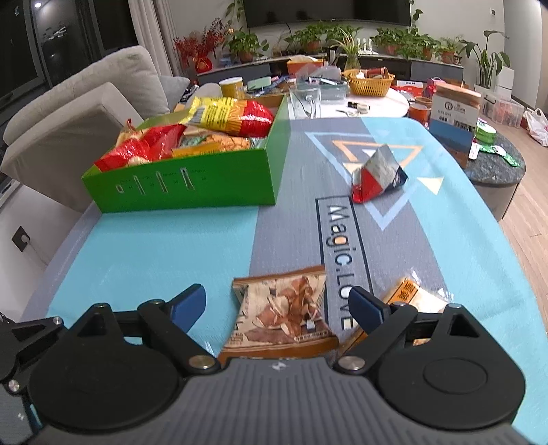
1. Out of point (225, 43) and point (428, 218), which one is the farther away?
Point (225, 43) is the farther one.
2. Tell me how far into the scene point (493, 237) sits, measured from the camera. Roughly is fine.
Roughly 19 cm from the viewpoint.
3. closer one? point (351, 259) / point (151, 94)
I'd say point (351, 259).
